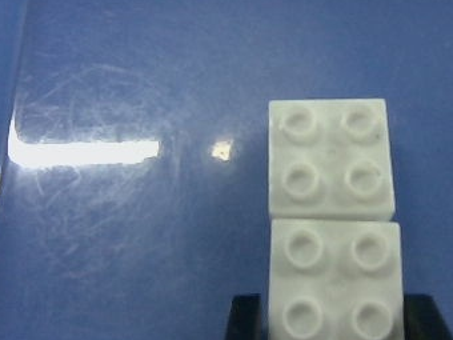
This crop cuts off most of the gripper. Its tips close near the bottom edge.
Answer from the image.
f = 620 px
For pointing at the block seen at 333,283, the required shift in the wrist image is up.
